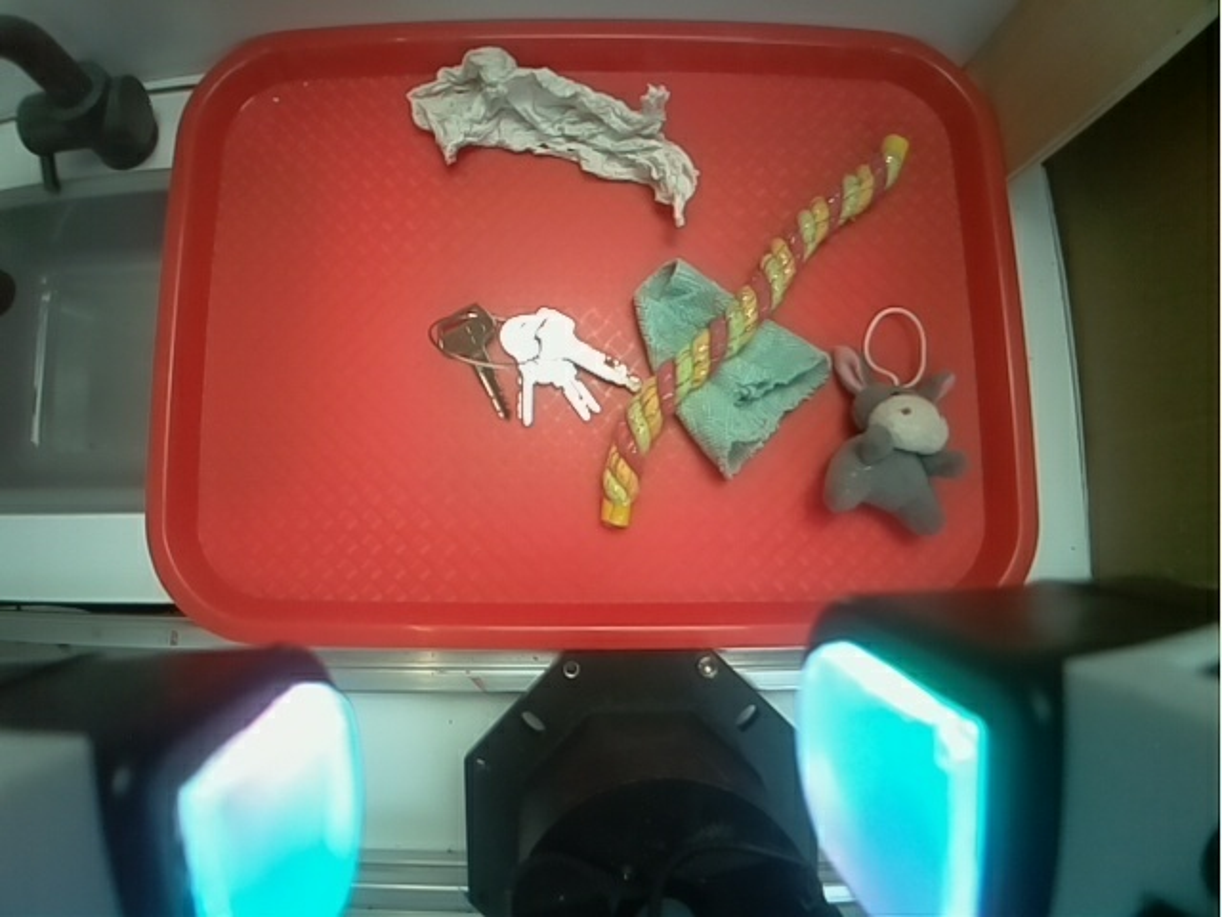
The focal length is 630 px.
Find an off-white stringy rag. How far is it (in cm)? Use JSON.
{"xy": [556, 115], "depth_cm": 30.1}
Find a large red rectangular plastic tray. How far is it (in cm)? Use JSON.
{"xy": [344, 535], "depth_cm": 28.9}
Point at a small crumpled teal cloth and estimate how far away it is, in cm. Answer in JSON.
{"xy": [736, 392], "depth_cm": 28.0}
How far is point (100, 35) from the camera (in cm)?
28.8
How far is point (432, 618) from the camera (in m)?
0.280
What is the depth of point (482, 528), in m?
0.290
